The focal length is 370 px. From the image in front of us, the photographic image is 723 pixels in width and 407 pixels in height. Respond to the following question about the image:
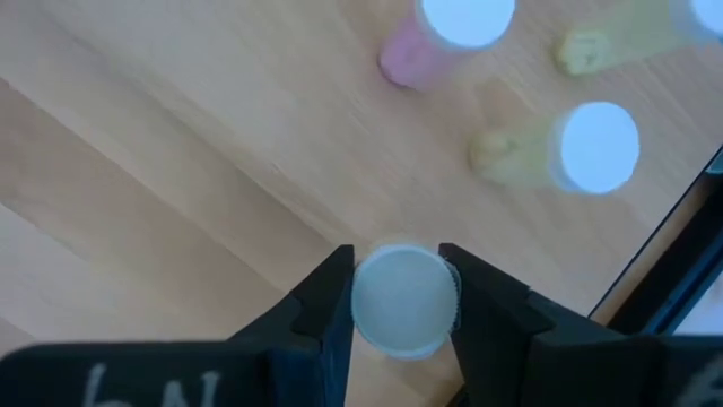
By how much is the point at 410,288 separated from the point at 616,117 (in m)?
0.079

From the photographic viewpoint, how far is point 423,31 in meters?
0.099

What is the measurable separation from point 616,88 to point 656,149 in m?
0.039

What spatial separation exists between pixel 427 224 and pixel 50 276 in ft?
0.618

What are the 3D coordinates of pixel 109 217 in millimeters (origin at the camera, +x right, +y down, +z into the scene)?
(-127, 8, 184)

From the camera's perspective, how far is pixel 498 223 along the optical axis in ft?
0.554

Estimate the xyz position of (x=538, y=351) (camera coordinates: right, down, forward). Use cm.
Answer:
(2.8, 2.3, 5.7)

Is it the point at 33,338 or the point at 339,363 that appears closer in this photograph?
the point at 339,363

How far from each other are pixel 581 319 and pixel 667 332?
22.4cm

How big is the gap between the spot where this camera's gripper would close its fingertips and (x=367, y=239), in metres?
0.051

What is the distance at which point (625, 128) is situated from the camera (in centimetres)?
10.6

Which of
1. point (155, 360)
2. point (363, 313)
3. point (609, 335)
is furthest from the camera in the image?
point (363, 313)

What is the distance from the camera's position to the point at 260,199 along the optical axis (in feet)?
0.641

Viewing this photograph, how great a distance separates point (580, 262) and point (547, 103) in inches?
3.11

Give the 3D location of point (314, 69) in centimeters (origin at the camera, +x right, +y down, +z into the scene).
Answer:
(-1.8, -5.4, 15.0)

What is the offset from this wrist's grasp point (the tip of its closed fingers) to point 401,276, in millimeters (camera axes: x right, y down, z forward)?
(0, 0, -19)

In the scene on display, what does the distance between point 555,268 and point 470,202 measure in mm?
56

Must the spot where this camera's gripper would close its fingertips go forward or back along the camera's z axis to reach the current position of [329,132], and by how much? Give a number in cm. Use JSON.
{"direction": "forward", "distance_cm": 4.4}

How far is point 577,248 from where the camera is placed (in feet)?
0.582

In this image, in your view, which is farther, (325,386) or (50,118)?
(50,118)

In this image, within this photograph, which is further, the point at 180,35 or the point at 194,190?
the point at 194,190

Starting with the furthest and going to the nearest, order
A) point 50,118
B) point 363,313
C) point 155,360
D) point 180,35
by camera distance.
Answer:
point 50,118
point 180,35
point 363,313
point 155,360

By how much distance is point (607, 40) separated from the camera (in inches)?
5.50

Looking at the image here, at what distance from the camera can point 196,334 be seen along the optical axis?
19.7 cm

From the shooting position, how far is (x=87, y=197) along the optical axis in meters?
0.181

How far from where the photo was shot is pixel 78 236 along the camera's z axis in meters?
0.182

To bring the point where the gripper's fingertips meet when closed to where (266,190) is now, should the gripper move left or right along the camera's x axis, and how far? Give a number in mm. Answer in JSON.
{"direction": "left", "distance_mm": 50}
